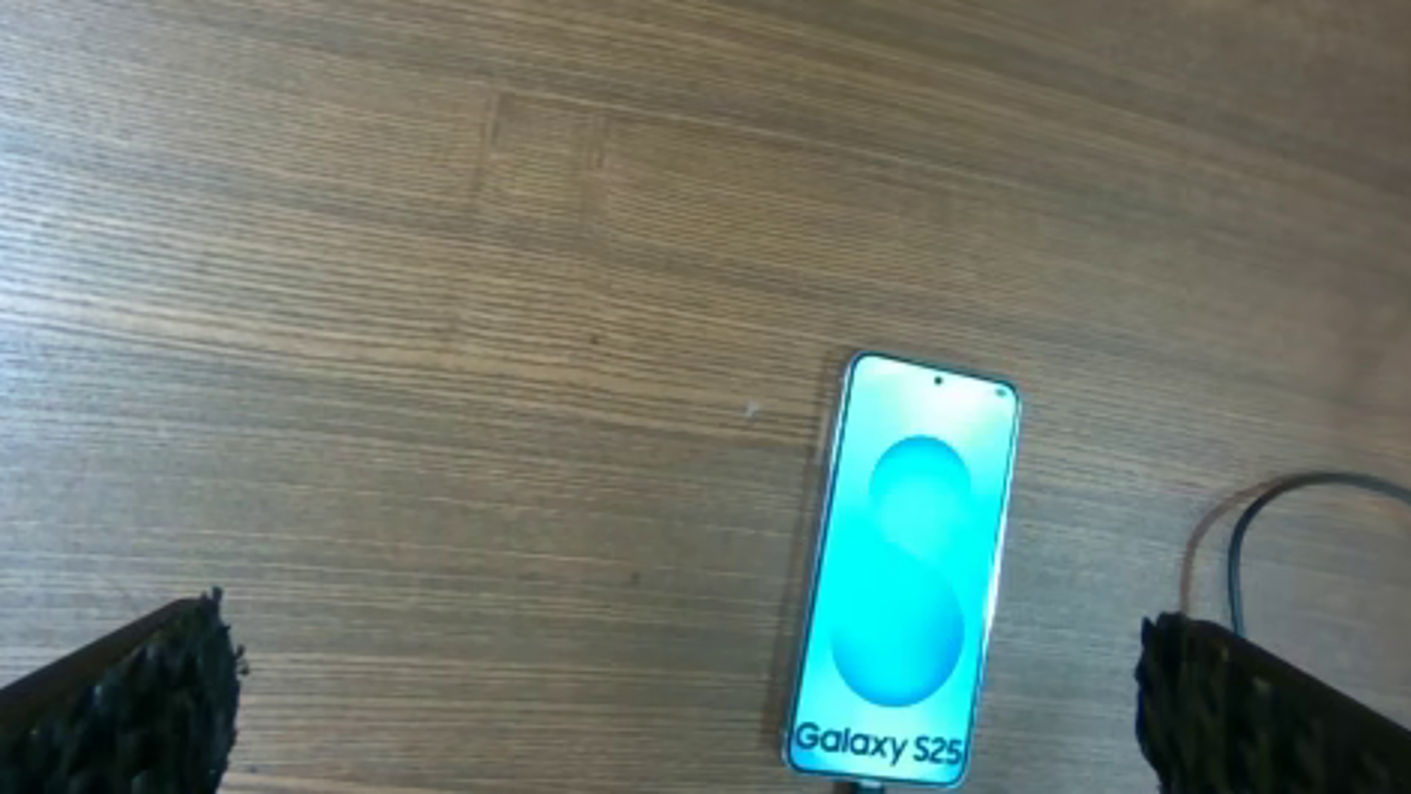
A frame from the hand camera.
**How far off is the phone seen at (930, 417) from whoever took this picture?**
~35.1 centimeters

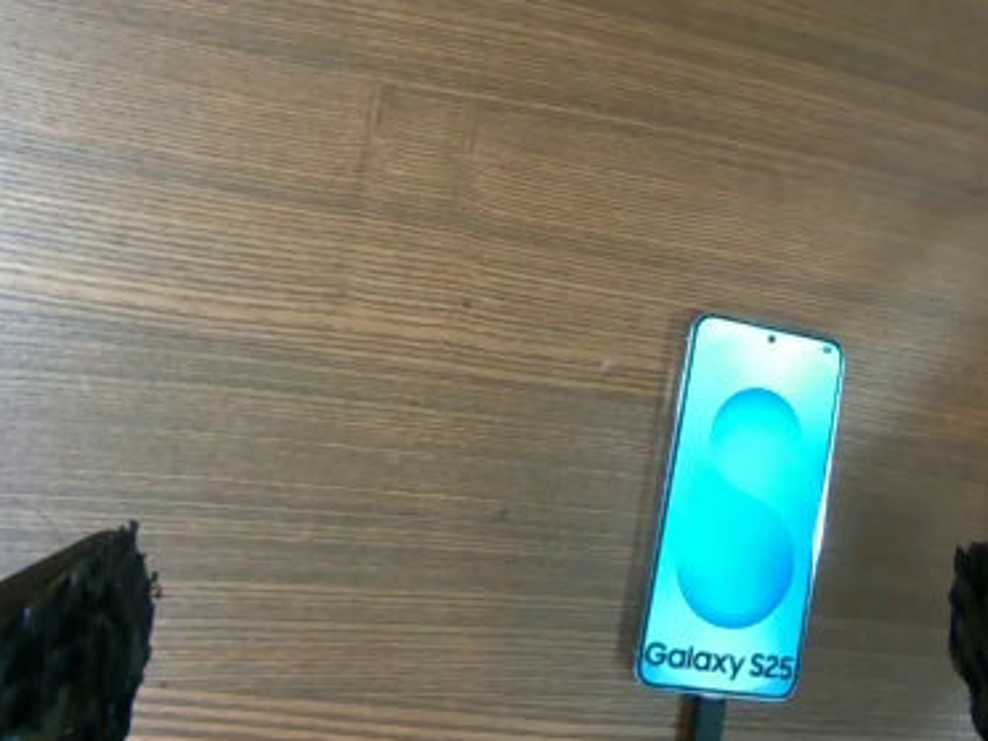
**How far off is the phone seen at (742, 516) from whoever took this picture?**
~34.3 centimeters

